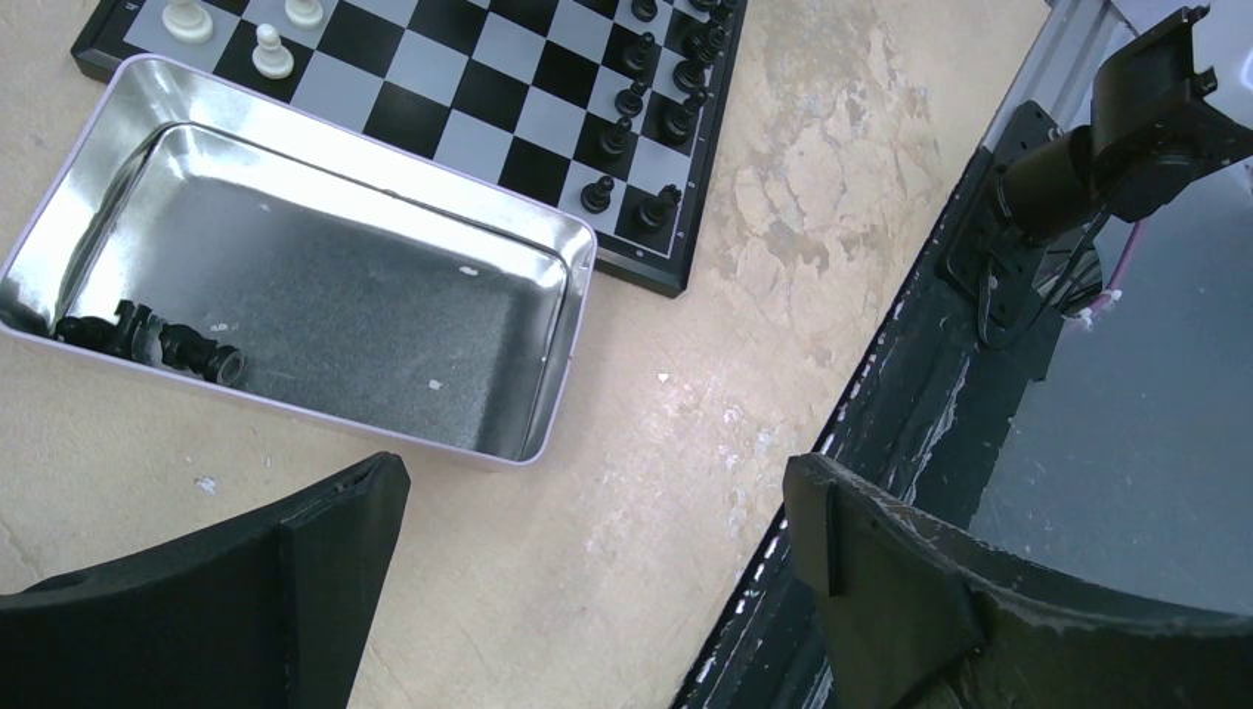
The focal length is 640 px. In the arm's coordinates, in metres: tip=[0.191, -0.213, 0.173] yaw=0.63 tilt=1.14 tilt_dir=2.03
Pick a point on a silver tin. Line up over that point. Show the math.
Silver tin: at (569, 340)
Where the gripper would land: (493, 502)
Error right in the image: about 0.024 m
Error up in the image: about 0.070 m
Image right, in the arm's axes = (cos(yaw), sin(yaw)) = (cos(0.63), sin(0.63)) = (0.808, 0.589)
Image up, in the arm's axes = (-sin(yaw), cos(yaw)) = (-0.589, 0.808)
Move = error right * image right + error up * image up = 0.024 * (0.808, 0.589) + 0.070 * (-0.589, 0.808) = (-0.022, 0.071) m
New position = tip + move = (0.191, -0.213) + (-0.022, 0.071) = (0.169, -0.142) m
Distance to move = sqrt((-0.022)^2 + 0.071^2) = 0.074 m
Already lined up (within 0.02 m)? 0.074 >= 0.02, so no
